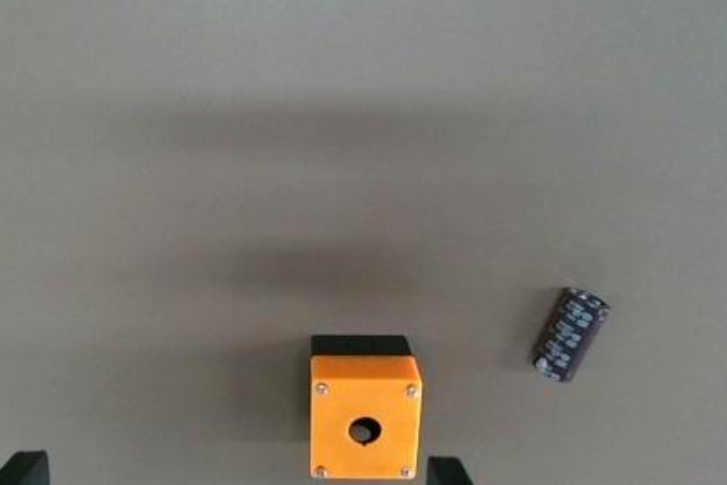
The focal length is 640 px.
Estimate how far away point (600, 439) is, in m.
0.494
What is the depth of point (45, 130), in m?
0.427
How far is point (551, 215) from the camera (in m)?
0.435
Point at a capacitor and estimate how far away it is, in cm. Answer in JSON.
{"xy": [578, 314], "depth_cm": 43.6}
